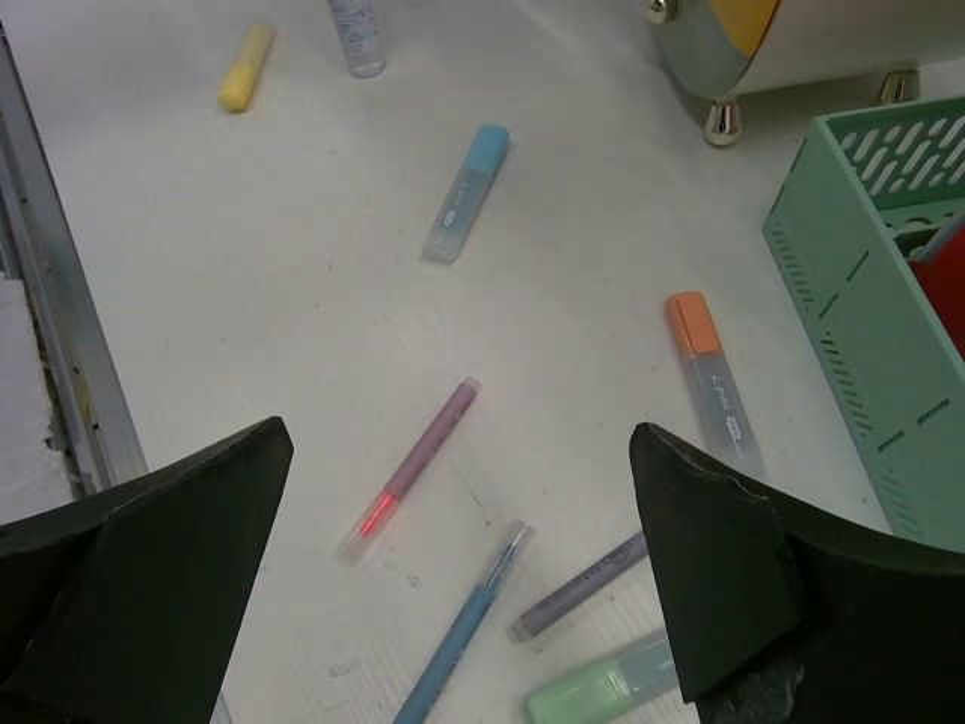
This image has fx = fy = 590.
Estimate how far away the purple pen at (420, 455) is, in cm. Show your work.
Physical size ~ 12.1 cm
Opposite edges: (345, 559), (475, 381)
Size in pixels = sqrt((475 - 345)**2 + (559 - 381)**2) = 220 px
Distance = focal length * physical size / size in pixels = 590 * 12.1 / 220 = 32.5 cm
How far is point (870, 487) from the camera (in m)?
0.30
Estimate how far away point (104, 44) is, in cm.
56.3
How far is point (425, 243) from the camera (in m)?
0.40
